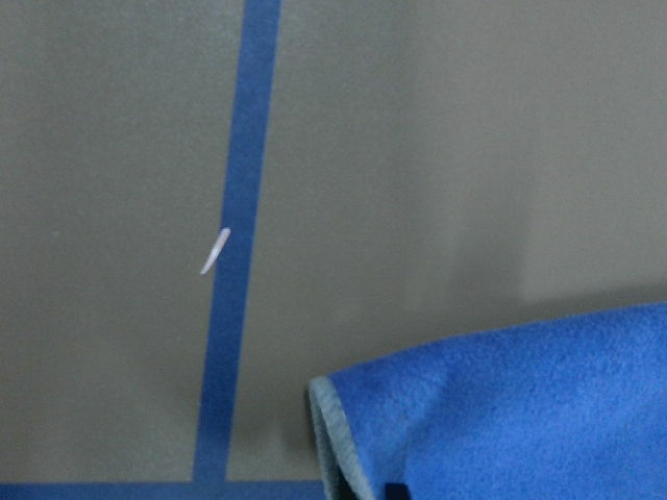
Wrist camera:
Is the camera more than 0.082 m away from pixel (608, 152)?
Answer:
yes
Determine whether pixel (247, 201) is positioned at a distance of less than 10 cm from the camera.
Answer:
no
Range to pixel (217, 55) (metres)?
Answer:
Maybe 0.135 m.
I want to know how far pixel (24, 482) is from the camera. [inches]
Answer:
I'd estimate 5.3 in.
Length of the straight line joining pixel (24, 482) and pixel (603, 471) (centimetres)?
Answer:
18.7 cm
